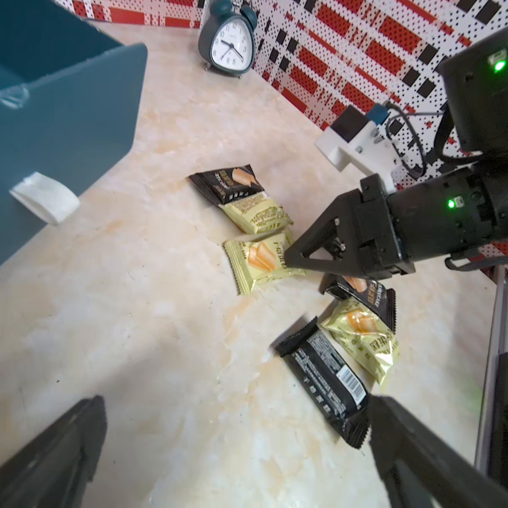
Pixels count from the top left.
**Question:** Sideways, where's the small pale yellow packet at column 355, row 327 compared to the fingertips? Answer in millimeters. Digits only. Use signs: + is left.
**Answer:** -112

**Question:** does the tool need to go right to center on the black packet at column 333, row 385
**Answer:** Yes.

